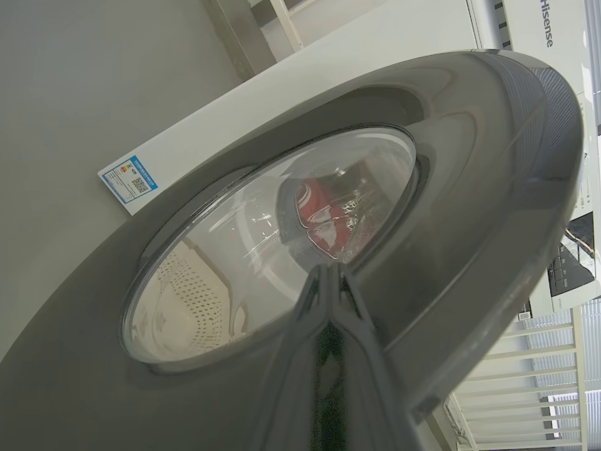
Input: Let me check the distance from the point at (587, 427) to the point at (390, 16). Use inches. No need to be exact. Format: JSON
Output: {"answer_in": 85}
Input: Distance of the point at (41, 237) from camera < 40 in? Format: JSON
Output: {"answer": true}
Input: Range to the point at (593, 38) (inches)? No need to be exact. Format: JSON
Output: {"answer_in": 30}
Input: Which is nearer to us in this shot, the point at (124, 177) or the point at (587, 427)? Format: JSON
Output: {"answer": "point at (124, 177)"}
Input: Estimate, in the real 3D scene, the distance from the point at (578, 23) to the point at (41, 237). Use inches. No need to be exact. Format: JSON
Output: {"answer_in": 31}
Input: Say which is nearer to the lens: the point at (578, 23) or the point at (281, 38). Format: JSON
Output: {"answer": "point at (578, 23)"}
